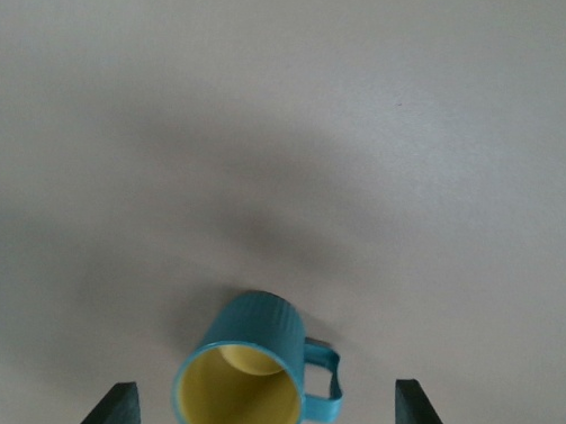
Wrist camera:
Input: Next, the distance between the surface at column 540, row 93 and the surface at column 278, row 191. No need to be exact. Answer in a sentence.
Output: distance from the surface at column 540, row 93 to the surface at column 278, row 191 is roughly 8 inches
Input: How far is the surface at column 321, row 72 away from the teal-green cup at column 252, row 377? No need to be exact. Answer in a sentence.
Output: The surface at column 321, row 72 and the teal-green cup at column 252, row 377 are 10 inches apart.
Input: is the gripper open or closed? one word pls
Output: open
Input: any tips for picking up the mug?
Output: grip it gently by the handle or rim
Input: Range to the teal-green cup at column 252, row 377? No need to be exact. Answer in a sentence.
Output: Looking through the camera, the teal-green cup at column 252, row 377 is about 14 inches away.
Input: What's the camera's distance to the surface at column 527, row 370? No need to be exact. Answer in a sentence.
Output: The distance between the lens and the surface at column 527, row 370 is 13 inches.
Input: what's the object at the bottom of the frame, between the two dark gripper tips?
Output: a teal mug with a yellow inside
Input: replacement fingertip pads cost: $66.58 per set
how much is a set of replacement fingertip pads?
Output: A set of replacement fingertip pads costs $66.58.
